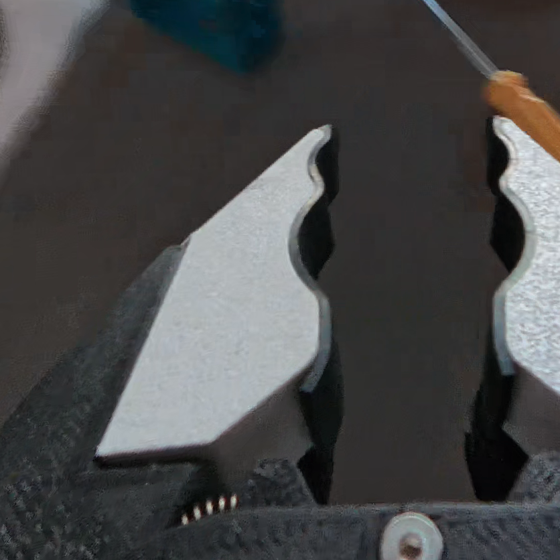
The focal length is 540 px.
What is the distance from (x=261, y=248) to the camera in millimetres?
96

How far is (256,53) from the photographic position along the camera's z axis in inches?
8.29

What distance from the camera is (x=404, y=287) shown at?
0.191 metres

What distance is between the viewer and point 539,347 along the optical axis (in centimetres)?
7.1

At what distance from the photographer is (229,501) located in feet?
0.250

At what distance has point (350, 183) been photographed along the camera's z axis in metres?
0.202

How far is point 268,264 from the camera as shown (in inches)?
3.66

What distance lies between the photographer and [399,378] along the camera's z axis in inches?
7.29

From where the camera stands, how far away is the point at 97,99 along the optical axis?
22.2cm
